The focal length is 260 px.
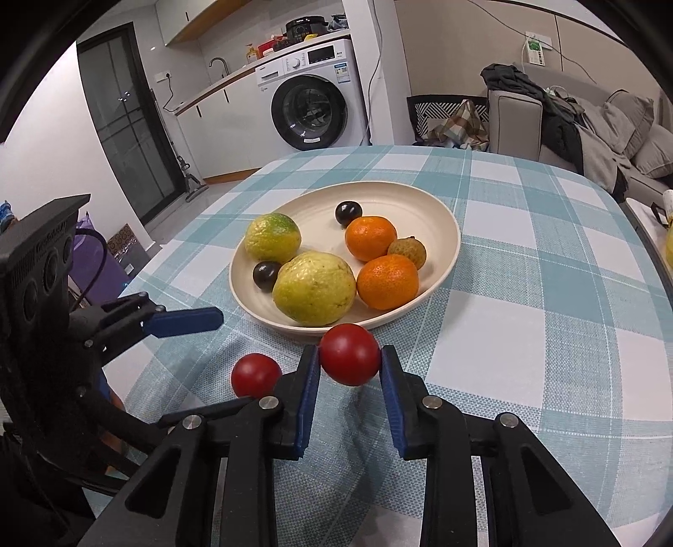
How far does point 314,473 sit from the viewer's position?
4.48 inches

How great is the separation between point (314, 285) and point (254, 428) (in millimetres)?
91

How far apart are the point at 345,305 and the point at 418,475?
0.107 m

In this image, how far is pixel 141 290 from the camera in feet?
0.912

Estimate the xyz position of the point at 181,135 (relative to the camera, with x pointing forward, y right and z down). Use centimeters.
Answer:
(169.3, -155.2, -145.5)

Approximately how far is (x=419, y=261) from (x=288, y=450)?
0.495 feet

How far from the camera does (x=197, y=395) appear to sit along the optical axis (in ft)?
0.518

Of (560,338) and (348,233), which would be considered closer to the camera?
(560,338)

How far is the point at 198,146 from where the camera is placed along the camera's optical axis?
5.799 ft

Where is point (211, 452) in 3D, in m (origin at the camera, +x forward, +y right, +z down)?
(0.063, -0.044, 0.052)

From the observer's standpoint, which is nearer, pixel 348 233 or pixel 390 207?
pixel 348 233

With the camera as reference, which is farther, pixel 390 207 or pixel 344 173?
pixel 344 173

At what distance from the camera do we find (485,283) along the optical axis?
0.180m

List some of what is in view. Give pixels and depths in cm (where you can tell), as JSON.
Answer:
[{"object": "sink tap", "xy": [226, 68]}, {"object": "red tomato", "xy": [350, 354], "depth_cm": 11.1}, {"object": "dark glass door", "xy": [122, 126]}, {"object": "cream plate", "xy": [442, 219], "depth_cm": 21.0}, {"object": "brown lychee", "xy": [407, 251]}]

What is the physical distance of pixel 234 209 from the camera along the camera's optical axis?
14.51 inches

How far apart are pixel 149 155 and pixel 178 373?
8.124ft

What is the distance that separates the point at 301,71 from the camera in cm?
96.8

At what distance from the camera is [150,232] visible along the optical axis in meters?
1.746
